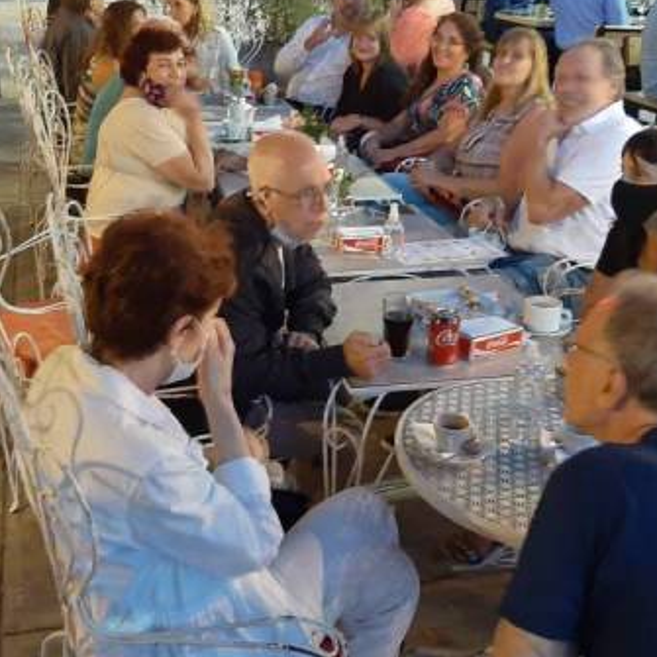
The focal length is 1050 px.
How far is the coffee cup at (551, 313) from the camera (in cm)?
267.4
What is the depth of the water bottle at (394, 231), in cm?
335.0
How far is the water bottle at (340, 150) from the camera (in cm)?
440.2
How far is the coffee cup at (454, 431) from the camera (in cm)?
217.5
